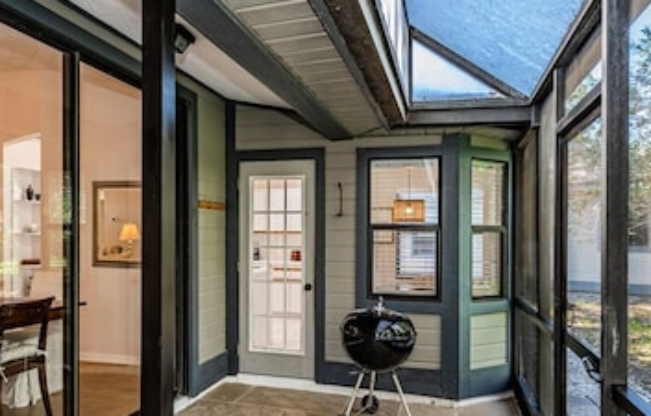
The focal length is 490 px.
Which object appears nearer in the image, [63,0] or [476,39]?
[63,0]

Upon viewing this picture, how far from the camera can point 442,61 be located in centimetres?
420

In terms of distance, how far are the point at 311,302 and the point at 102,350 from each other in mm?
1968

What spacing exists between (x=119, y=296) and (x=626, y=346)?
4.02 m

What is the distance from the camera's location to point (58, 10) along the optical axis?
2818 mm

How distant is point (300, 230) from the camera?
4819mm

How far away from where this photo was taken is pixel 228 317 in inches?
189

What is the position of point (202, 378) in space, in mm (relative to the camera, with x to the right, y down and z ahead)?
(-1121, 1557, 4279)

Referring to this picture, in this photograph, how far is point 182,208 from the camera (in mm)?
4296

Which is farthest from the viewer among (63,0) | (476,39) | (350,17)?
(476,39)

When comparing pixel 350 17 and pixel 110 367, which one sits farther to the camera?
pixel 110 367

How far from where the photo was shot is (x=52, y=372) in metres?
3.21

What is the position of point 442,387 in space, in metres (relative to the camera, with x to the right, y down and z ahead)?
(1.06, 1.63, 4.28)

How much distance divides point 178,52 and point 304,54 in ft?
2.14

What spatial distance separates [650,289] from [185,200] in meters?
3.50

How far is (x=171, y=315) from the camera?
1.67 meters

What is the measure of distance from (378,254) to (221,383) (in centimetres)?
197

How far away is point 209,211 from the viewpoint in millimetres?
4602

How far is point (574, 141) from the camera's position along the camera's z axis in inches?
109

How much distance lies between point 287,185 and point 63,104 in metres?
2.27

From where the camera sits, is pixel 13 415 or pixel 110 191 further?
pixel 110 191

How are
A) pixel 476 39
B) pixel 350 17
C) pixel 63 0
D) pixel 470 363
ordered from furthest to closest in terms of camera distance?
1. pixel 470 363
2. pixel 476 39
3. pixel 63 0
4. pixel 350 17

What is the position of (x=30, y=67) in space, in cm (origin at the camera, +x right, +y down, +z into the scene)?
(-191, -89, 329)
